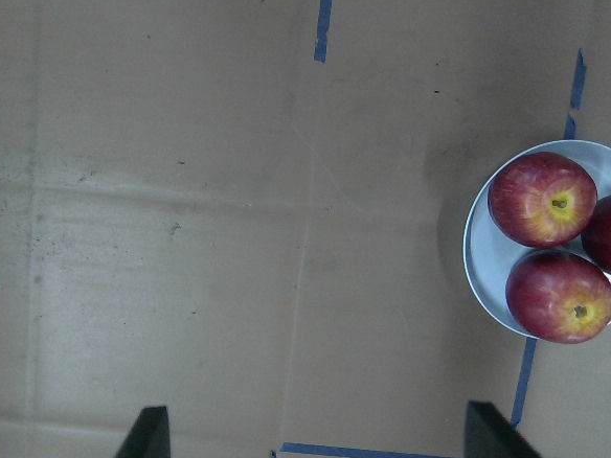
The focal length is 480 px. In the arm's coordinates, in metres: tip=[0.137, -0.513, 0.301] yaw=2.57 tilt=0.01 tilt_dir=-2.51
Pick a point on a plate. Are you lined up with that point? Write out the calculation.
Plate: pixel (491, 253)
Spot straight below the gripper: (291, 275)
Error right in the image ≈ 0.188 m
Error up in the image ≈ 0.018 m
Image right, in the arm's axes = (cos(yaw), sin(yaw)) = (cos(2.57), sin(2.57)) = (-0.841, 0.541)
Image up, in the arm's axes = (-sin(yaw), cos(yaw)) = (-0.541, -0.841)
Move = error right · image right + error up · image up = 0.188 · (-0.841, 0.541) + 0.018 · (-0.541, -0.841) = (-0.168, 0.087) m
Goal = tip + move = (0.137, -0.513) + (-0.168, 0.087) = (-0.031, -0.426) m
Length of the move = √((-0.168)² + 0.087²) = 0.189 m
Lined up (within 0.02 m)? 0.189 ≥ 0.02, so no
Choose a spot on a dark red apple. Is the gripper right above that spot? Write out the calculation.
Dark red apple: pixel (595, 237)
Spot straight below the gripper: (291, 275)
Error right in the image ≈ 0.266 m
Error up in the image ≈ 0.034 m
Image right, in the arm's axes = (cos(yaw), sin(yaw)) = (cos(2.57), sin(2.57)) = (-0.841, 0.541)
Image up, in the arm's axes = (-sin(yaw), cos(yaw)) = (-0.541, -0.841)
Move = error right · image right + error up · image up = 0.266 · (-0.841, 0.541) + 0.034 · (-0.541, -0.841) = (-0.242, 0.115) m
Goal = tip + move = (0.137, -0.513) + (-0.242, 0.115) = (-0.105, -0.398) m
Length of the move = √((-0.242)² + 0.115²) = 0.268 m
Lined up (within 0.02 m)? 0.268 ≥ 0.02, so no
